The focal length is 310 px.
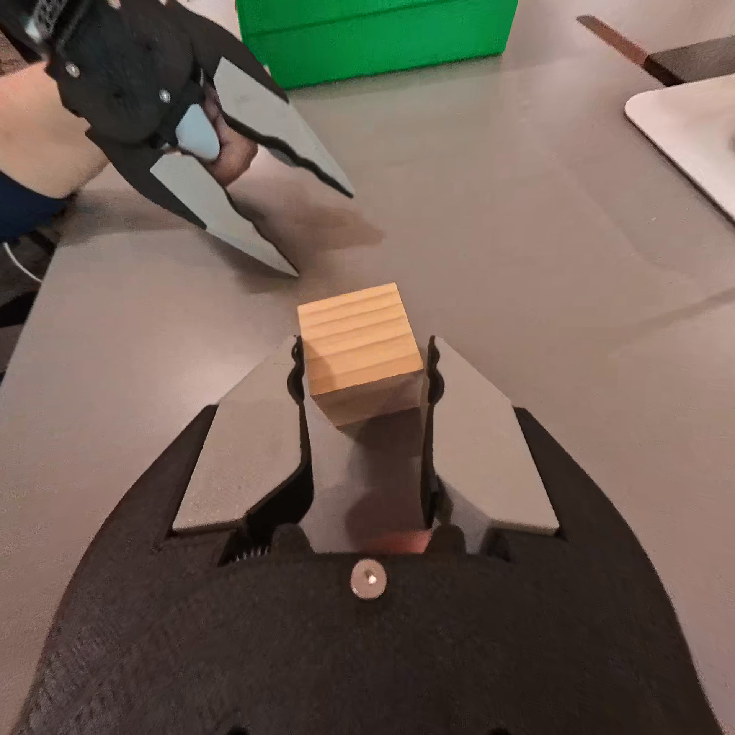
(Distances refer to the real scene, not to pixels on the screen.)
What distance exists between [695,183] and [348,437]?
0.316 metres

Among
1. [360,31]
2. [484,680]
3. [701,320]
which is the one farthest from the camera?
[360,31]

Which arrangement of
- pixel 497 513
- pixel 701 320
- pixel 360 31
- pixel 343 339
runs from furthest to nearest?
1. pixel 360 31
2. pixel 701 320
3. pixel 343 339
4. pixel 497 513

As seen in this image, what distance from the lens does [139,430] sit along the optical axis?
0.623 ft

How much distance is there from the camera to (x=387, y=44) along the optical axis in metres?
0.334

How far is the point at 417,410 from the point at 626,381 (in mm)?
116

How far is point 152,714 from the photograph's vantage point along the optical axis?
0.122ft

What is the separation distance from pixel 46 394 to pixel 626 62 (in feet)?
1.972

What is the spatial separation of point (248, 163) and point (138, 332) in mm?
152

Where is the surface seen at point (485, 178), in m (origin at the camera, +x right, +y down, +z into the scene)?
(0.100, -0.161, 0.262)

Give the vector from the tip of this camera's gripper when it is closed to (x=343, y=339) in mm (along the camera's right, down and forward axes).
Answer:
(-10, 2, -13)

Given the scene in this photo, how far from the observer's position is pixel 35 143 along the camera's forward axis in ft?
0.777

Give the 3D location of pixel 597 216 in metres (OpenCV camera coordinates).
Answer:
(0.171, -0.112, 0.229)

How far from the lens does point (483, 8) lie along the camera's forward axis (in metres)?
0.313

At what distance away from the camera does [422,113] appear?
318mm

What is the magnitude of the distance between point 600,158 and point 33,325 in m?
0.477

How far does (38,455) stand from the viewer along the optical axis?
7.48 inches

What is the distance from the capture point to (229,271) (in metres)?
0.245

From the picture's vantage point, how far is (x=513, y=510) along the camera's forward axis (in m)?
0.064

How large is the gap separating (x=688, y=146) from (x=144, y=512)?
40.8cm

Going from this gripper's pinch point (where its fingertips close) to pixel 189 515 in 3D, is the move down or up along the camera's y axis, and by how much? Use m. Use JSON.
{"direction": "down", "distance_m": 0.044}

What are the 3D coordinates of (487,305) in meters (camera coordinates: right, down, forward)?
(0.079, -0.041, 0.204)

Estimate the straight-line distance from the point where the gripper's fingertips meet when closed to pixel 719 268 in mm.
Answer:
235

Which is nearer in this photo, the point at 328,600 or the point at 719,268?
the point at 328,600

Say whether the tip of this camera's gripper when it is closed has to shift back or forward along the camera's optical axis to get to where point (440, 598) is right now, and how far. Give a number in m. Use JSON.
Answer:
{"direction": "back", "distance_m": 0.105}

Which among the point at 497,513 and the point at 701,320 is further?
the point at 701,320
